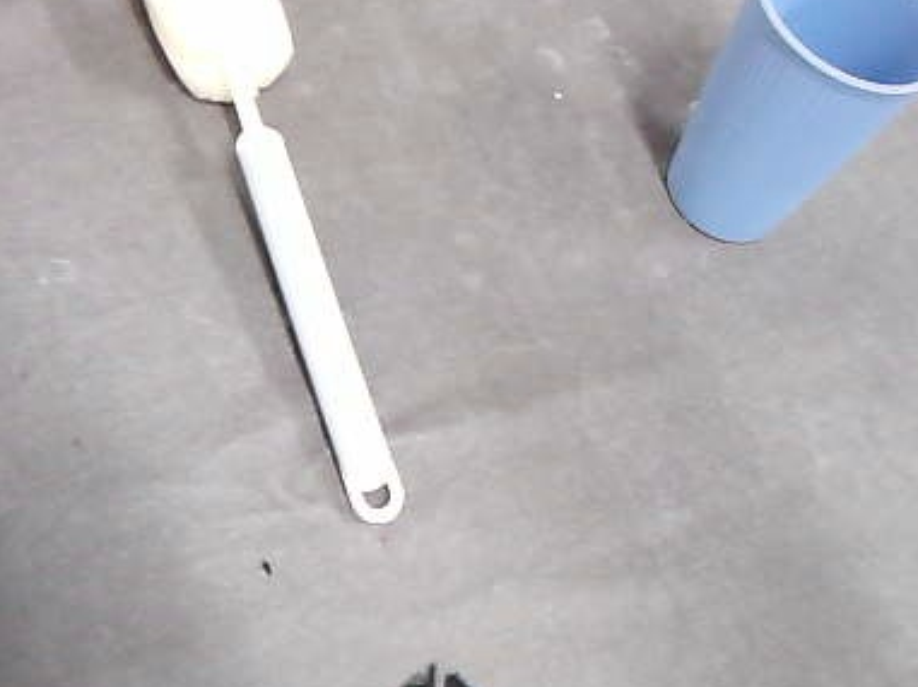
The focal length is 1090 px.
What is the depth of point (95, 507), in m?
0.37
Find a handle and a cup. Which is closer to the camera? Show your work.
Handle: pixel (377, 495), depth ≈ 40.1 cm
Cup: pixel (837, 42), depth ≈ 46.5 cm
Compare the depths: 40.1 < 46.5
Closer: handle
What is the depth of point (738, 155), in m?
0.46
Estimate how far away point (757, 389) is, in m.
0.47
